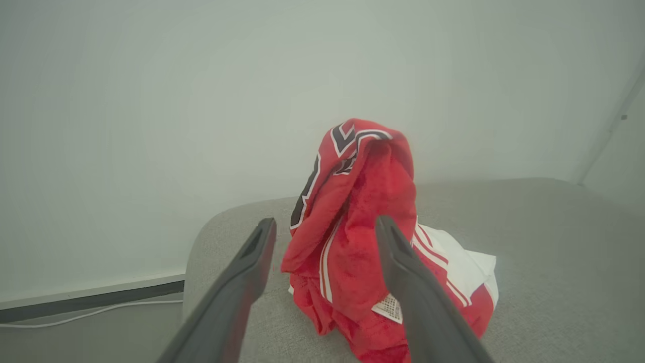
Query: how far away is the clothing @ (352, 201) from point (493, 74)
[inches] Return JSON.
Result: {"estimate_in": 29.4}
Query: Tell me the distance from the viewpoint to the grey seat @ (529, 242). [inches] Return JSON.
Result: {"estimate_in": 13.6}
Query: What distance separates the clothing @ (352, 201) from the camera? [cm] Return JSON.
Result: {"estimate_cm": 16.5}
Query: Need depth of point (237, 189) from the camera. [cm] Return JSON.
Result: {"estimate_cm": 59.2}
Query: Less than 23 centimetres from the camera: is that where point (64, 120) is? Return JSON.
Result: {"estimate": false}
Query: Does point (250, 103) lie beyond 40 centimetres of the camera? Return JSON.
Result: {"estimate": true}
